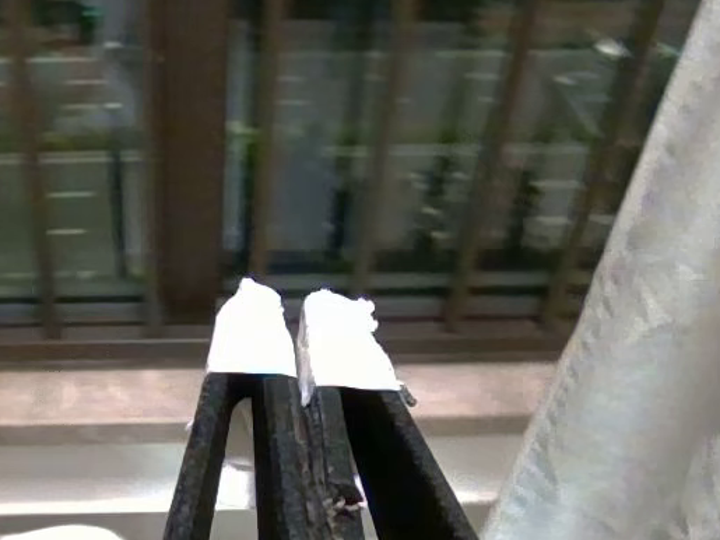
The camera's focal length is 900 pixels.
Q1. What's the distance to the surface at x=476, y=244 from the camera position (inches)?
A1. 42.3

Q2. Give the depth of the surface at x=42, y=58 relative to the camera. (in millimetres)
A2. 893

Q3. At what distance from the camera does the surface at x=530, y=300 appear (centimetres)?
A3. 117.9

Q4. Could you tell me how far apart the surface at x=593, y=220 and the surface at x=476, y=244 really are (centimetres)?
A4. 13.8

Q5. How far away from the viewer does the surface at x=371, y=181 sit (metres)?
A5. 1.014

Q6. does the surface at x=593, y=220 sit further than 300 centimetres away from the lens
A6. No

